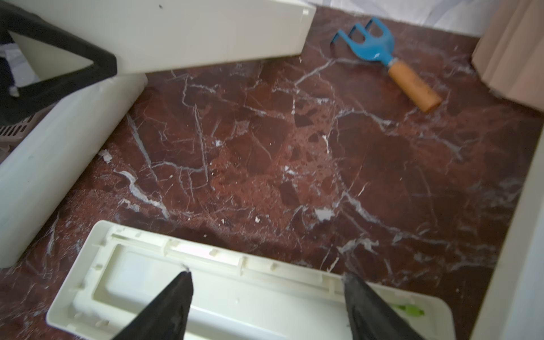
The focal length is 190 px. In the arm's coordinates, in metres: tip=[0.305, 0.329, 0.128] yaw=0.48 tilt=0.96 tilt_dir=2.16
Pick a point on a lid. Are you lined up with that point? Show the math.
Lid: at (259, 298)
Where the gripper would land if lowered straight down: (282, 280)
Offset right in the picture ≈ -0.024 m
Offset up in the picture ≈ -0.014 m
Picture right, in the arm's axes = (cos(yaw), sin(yaw)) = (cos(0.48), sin(0.48)) = (0.887, 0.462)
Picture up, in the arm's axes = (-sin(yaw), cos(yaw)) = (-0.462, 0.887)
Move = offset right × picture right + offset up × picture up = -0.024 × (0.887, 0.462) + (-0.014) × (-0.462, 0.887) = (-0.015, -0.024) m
New position = tip + move = (0.305, 0.329) + (-0.015, -0.024) = (0.290, 0.305) m
Distance to move = √((-0.015)² + (-0.024)²) = 0.028 m
Lined up (within 0.02 m)? 0.028 ≥ 0.02, so no
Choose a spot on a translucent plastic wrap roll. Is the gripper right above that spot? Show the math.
Translucent plastic wrap roll: at (42, 168)
Where the gripper would land if lowered straight down: (282, 280)
Offset right in the picture ≈ -0.293 m
Offset up in the picture ≈ 0.113 m
Picture right, in the arm's axes = (cos(yaw), sin(yaw)) = (cos(0.48), sin(0.48)) = (0.887, 0.462)
Picture up, in the arm's axes = (-sin(yaw), cos(yaw)) = (-0.462, 0.887)
Move = offset right × picture right + offset up × picture up = -0.293 × (0.887, 0.462) + 0.113 × (-0.462, 0.887) = (-0.312, -0.035) m
New position = tip + move = (0.305, 0.329) + (-0.312, -0.035) = (-0.007, 0.294) m
Distance to move = √((-0.312)² + (-0.035)²) = 0.314 m
Lined up (within 0.02 m)? 0.314 ≥ 0.02, so no
